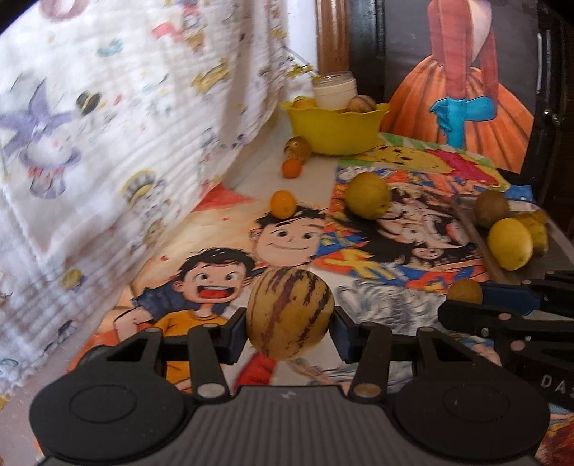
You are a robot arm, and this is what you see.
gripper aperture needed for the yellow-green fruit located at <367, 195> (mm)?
54 millimetres.

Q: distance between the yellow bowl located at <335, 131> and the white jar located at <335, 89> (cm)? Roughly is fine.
8 centimetres.

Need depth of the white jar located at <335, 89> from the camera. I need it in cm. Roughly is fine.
40 centimetres.

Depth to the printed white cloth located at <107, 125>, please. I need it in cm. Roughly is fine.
12 centimetres.

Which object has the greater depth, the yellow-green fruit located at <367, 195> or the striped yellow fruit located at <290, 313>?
The yellow-green fruit.

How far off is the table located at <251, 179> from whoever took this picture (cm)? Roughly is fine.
41 centimetres.

